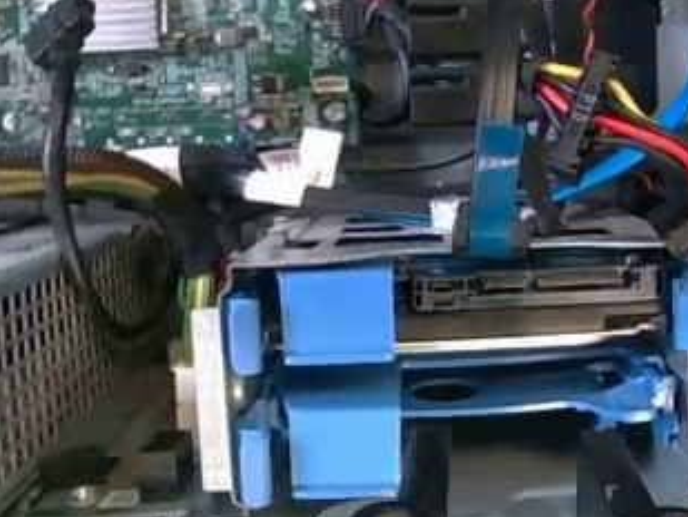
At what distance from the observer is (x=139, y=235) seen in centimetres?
34.2

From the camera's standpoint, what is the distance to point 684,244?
190 millimetres

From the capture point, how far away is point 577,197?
27.5 cm

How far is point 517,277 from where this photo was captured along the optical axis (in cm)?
21.0

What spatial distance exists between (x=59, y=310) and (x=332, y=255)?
9.5cm

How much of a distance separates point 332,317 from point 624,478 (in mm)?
93

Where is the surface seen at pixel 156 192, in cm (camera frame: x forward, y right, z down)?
(27.6, -5.6, -2.0)

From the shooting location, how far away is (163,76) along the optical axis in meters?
0.341

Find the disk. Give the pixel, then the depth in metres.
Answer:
(524, 290), 0.210 metres

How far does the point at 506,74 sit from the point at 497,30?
1.1 centimetres

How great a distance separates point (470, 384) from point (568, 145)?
0.345ft

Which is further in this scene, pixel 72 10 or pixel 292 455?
pixel 72 10

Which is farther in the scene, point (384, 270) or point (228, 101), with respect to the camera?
point (228, 101)

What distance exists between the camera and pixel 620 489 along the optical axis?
0.124 m

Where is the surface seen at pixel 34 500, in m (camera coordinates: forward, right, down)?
(0.245, -0.081, 0.063)

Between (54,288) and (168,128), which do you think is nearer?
(54,288)

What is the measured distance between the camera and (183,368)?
0.883ft

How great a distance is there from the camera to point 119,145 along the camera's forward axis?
13.64 inches
